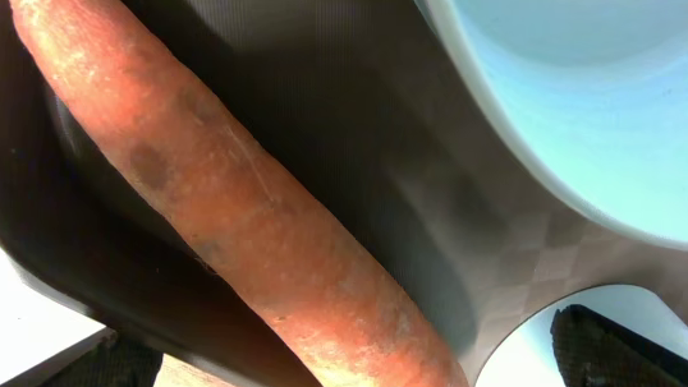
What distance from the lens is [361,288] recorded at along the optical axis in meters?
0.084

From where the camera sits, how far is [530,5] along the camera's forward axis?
0.265ft

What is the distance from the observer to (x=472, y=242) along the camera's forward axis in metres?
0.109

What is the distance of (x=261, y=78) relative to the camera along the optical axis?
7.9cm

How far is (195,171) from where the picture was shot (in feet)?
0.230

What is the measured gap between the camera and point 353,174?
3.65 inches

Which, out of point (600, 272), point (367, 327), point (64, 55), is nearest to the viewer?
point (64, 55)

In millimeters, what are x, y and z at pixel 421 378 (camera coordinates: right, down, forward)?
(17, 41, 92)

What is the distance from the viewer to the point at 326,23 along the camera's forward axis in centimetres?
7.7

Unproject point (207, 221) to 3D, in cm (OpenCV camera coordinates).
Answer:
(-2.4, 0.5, 7.3)

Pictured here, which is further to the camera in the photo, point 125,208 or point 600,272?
point 600,272

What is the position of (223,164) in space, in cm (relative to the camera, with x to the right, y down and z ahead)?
(-2.1, -0.5, 7.2)

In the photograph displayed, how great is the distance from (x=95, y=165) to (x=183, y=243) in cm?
2.4

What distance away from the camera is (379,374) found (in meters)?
0.087

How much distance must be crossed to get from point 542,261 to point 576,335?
0.032 m

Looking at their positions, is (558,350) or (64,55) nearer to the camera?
(64,55)

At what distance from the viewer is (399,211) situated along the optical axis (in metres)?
0.100

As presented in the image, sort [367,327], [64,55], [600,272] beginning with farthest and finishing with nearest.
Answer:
[600,272], [367,327], [64,55]

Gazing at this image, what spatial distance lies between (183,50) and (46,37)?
20 millimetres

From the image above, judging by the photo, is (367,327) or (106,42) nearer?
(106,42)

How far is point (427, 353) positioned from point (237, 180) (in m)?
0.057

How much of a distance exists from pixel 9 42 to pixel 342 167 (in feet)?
0.202

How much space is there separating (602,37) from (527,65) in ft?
0.060
